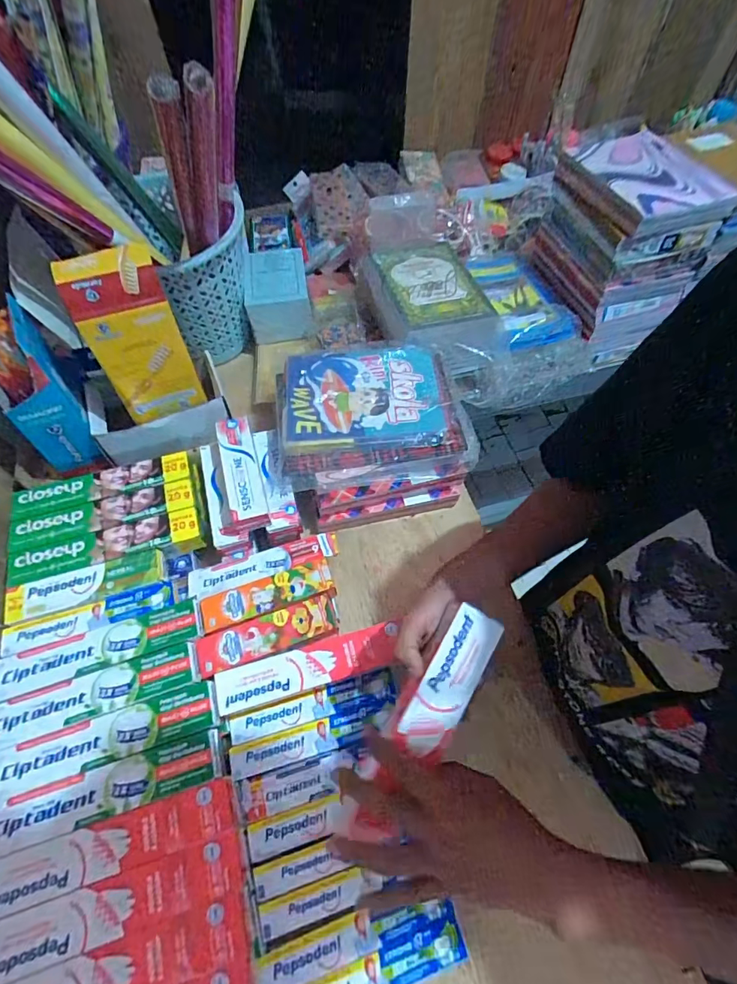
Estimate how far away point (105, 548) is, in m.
0.564
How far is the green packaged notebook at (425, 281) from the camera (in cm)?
72.6
